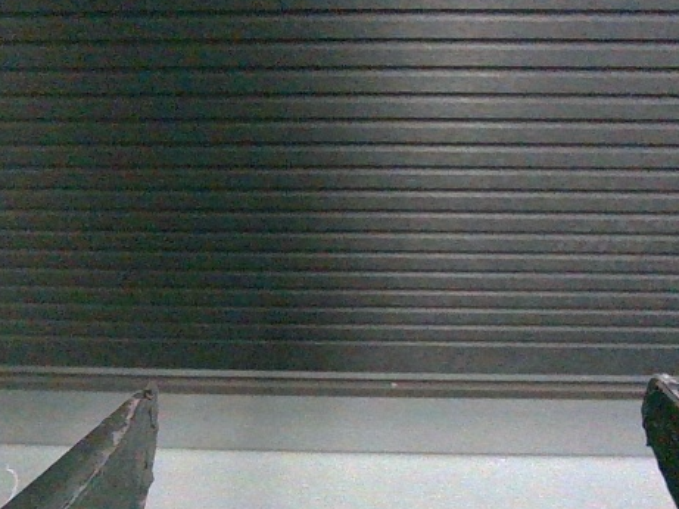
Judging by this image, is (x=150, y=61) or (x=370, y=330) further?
(x=370, y=330)

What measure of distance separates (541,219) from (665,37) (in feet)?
0.604

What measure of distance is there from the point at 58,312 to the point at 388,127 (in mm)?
412

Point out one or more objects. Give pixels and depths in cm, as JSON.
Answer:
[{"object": "checkout", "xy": [329, 141], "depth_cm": 54.2}]

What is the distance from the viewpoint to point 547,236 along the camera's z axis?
0.587m

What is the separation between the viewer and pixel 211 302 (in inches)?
25.04

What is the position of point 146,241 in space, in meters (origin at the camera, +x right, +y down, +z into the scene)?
(-0.193, -0.012, 0.596)

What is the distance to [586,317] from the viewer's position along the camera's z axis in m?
0.631

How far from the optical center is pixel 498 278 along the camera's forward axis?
609 millimetres

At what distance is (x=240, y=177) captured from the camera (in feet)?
1.834

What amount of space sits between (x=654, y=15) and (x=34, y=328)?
684 millimetres

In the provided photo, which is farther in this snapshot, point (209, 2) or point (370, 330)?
point (370, 330)

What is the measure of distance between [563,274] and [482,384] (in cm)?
14.2

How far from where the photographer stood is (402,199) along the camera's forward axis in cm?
56.9

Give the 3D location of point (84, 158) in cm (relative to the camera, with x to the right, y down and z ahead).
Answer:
(-24.0, -9.1, 56.0)

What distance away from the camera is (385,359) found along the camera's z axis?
661mm

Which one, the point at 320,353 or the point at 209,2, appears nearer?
the point at 209,2

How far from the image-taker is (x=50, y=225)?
0.596 m
